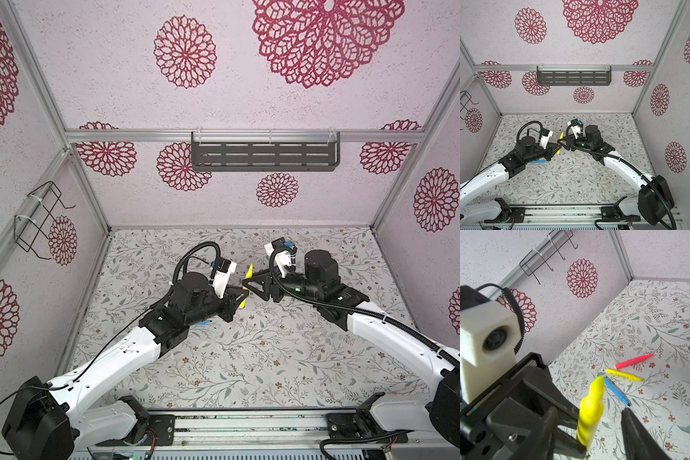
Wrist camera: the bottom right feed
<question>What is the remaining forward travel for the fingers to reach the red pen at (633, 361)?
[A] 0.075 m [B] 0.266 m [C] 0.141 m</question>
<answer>B</answer>
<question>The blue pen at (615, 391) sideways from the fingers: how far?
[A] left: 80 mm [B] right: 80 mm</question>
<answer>B</answer>
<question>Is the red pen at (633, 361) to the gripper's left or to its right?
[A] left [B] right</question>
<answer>B</answer>
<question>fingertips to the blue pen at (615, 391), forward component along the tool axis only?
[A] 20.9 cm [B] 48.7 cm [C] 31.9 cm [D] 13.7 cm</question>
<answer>A</answer>
